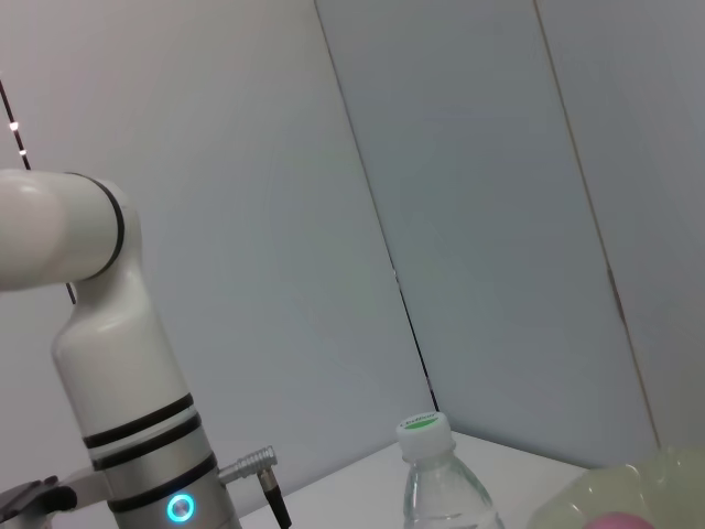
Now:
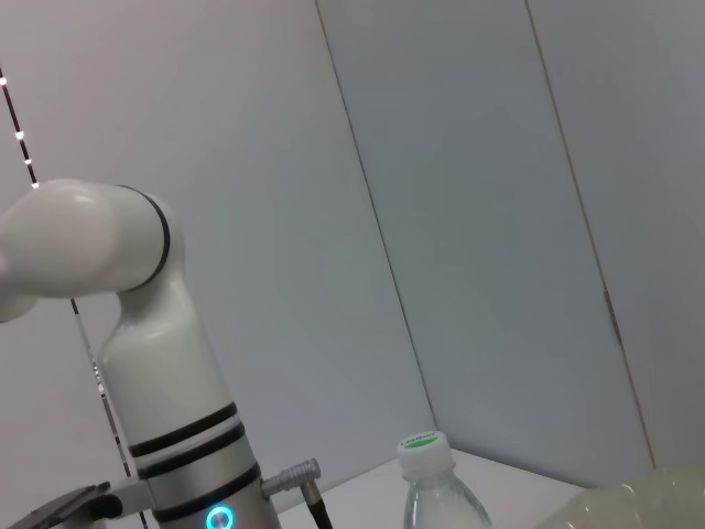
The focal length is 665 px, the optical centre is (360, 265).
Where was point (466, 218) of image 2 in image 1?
[466, 200]
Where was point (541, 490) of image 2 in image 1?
[545, 473]
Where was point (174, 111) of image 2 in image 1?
[169, 97]
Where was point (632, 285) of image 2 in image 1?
[634, 263]
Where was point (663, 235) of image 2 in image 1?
[665, 211]
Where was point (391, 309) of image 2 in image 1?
[392, 294]
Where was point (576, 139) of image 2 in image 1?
[576, 115]
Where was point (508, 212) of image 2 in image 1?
[508, 192]
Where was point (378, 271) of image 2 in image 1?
[378, 256]
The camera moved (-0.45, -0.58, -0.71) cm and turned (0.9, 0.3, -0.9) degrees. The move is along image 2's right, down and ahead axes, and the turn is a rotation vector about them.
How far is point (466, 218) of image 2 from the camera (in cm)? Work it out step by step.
In image 1: (466, 200)
Lens distortion: small
With the camera's turn undone = (466, 200) rotated by (-0.9, -0.3, 0.9) degrees = (463, 212)
Parallax in y = 212 - 218 = -6 px, too small to triangulate
Estimated depth ≈ 73.1 cm
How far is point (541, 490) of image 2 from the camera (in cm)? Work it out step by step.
In image 1: (545, 473)
Lens distortion: small
With the camera's turn undone = (545, 473) rotated by (-0.9, -0.3, 0.9) degrees = (539, 487)
Parallax in y = 487 - 490 = -3 px, too small to triangulate
Estimated depth ≈ 69.9 cm
